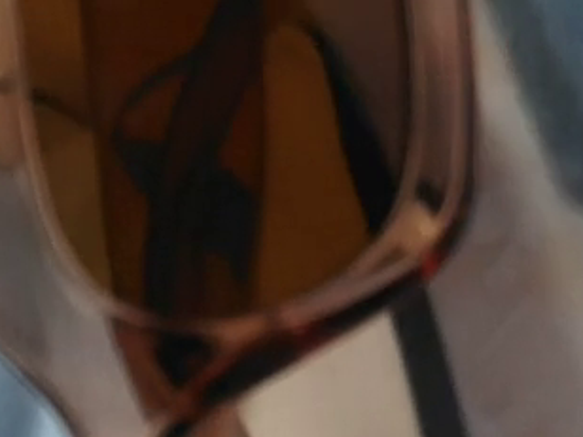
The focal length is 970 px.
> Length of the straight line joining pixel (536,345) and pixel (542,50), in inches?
2.4 inches
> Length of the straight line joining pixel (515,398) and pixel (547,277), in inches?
1.1 inches
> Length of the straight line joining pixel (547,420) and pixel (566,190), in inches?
2.0 inches
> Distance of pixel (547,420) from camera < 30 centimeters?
yes
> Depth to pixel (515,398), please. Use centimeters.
19.6 centimeters
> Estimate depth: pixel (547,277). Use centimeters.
20.4 centimeters
